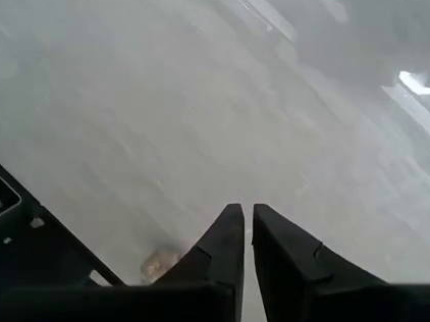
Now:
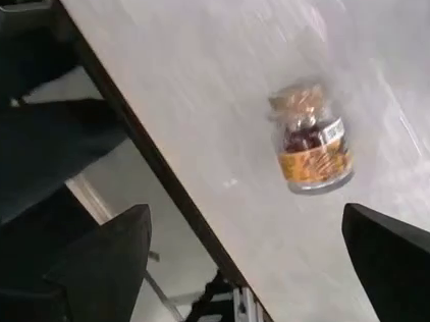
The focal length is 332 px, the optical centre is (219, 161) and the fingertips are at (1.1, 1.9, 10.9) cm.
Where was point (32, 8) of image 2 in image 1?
[9, 209]
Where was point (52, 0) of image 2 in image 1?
[23, 195]
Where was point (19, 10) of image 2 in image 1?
[0, 214]
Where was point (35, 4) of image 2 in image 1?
[12, 206]
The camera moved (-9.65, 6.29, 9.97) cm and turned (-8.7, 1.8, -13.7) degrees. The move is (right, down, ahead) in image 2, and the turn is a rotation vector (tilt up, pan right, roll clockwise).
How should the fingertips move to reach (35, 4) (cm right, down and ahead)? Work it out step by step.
Match in image 1: (12, 206)
Lens distortion: small
Without the rotation = (12, 206) rotated by (8.7, -1.8, 13.7) degrees = (-2, 104)
Disparity in y = 104 - 4 = 100 px
Pixels from centre = 104 - 161 = -57 px
Depth = (focal length × move down - pixels from centre × move ahead) / disparity = (332 × 6.29 - (-57) × 9.97) / 100 = (2088.28 - (-568.29)) / 100 = 2656.57 / 100 = 26.6 cm
Right of the camera ≈ -15.0 cm
Down from the camera ≈ -12.7 cm
Offset = (right, down, depth) - fingertips = (-15.0, -12.7, 26.6) - (1.1, 1.9, 10.9) = (-16.1, -14.6, 15.7) cm
Between the fingers? no
